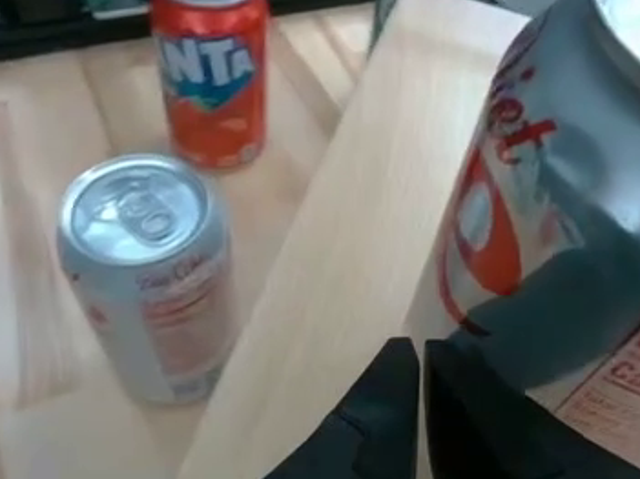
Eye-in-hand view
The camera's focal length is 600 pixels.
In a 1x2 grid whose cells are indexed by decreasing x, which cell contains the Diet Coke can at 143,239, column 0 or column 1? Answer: Column 1
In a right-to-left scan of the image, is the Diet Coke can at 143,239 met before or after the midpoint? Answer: After
